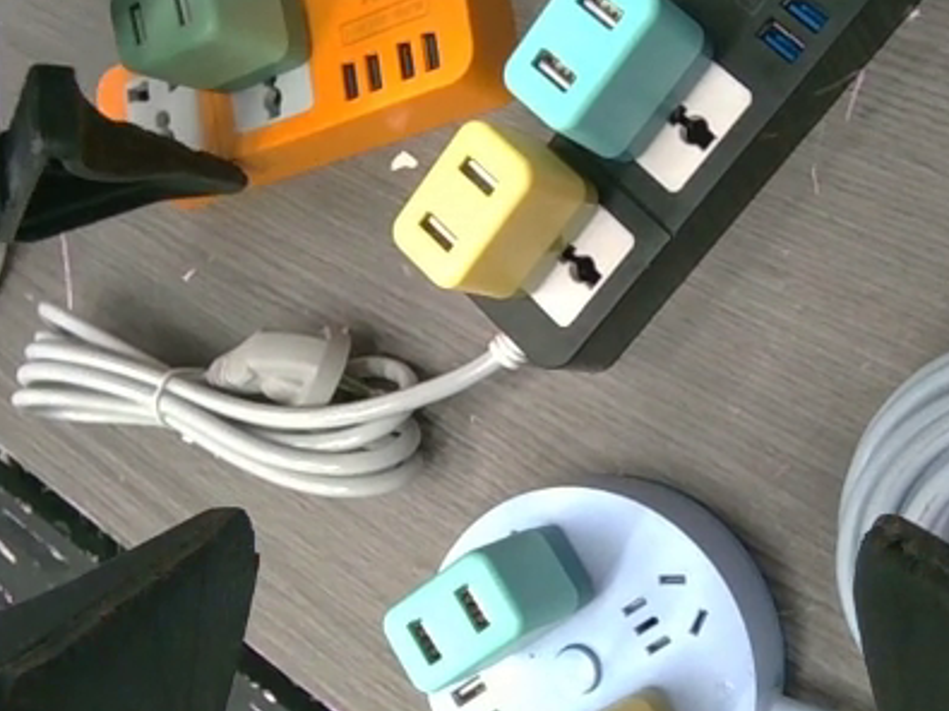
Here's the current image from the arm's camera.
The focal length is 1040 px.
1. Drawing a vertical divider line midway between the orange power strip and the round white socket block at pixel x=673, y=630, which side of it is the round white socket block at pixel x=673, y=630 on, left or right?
Right.
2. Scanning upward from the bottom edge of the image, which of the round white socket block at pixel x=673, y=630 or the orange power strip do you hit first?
The round white socket block.
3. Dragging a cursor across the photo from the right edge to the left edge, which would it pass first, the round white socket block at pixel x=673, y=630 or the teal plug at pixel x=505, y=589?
The round white socket block.
